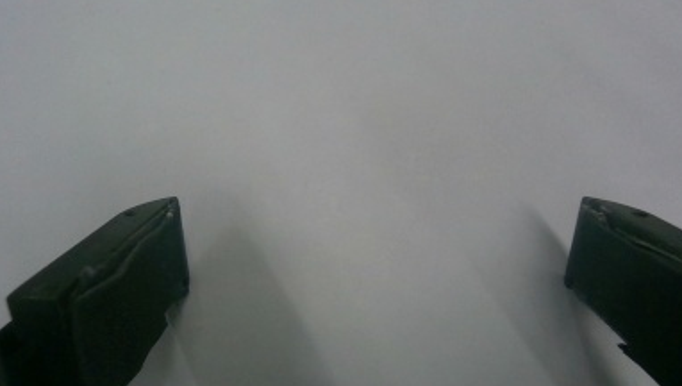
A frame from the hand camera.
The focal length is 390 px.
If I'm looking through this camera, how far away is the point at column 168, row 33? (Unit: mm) In this image, the depth of the point at column 168, row 33 is roughly 135 mm.
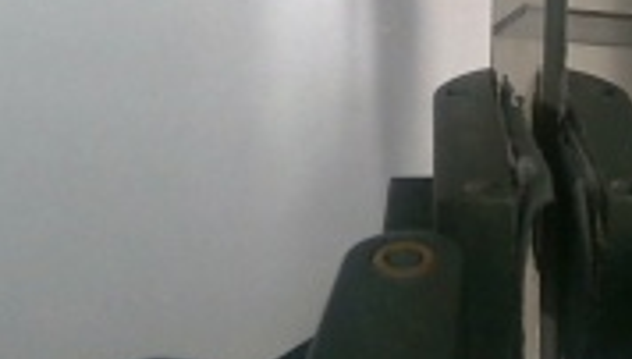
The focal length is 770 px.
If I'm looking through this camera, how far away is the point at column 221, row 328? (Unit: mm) In this image, the depth of the point at column 221, row 328 is roughly 163 mm.
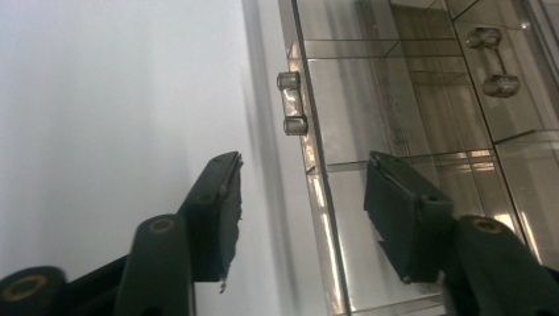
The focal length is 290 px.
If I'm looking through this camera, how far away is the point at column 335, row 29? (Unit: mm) In this image, the depth of the point at column 335, row 29 is roughly 227 mm.
